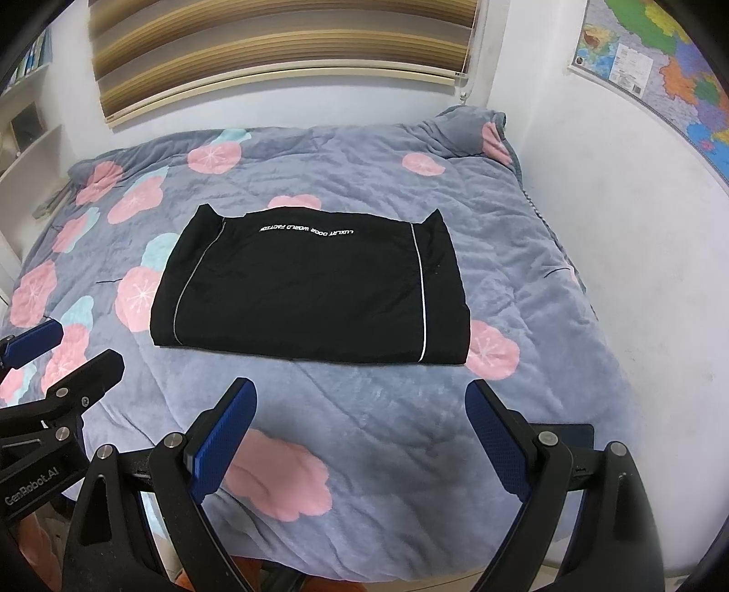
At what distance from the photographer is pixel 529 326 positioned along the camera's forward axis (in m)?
0.48

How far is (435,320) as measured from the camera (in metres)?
0.41

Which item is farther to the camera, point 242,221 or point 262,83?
point 262,83

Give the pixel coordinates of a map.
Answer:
(661,68)

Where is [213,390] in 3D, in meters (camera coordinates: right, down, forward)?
(-0.247, 0.144, 0.404)

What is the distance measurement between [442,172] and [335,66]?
20.62 inches

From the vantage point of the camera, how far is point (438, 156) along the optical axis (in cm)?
79.7

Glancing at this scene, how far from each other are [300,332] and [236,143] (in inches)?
31.57

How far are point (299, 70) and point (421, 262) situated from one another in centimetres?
79.5

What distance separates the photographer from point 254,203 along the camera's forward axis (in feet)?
2.19

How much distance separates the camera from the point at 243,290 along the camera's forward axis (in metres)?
0.42

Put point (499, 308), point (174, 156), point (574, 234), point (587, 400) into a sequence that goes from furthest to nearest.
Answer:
point (174, 156), point (574, 234), point (499, 308), point (587, 400)

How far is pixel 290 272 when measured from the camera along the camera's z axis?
0.44 m

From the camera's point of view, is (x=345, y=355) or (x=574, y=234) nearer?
(x=345, y=355)

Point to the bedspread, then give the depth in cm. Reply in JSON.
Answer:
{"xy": [387, 410], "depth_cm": 40.7}

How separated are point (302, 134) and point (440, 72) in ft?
1.78

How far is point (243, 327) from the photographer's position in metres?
0.41

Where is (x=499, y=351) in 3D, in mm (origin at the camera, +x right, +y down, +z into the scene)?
(246, 86, 457)

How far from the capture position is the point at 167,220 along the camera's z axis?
62.3cm
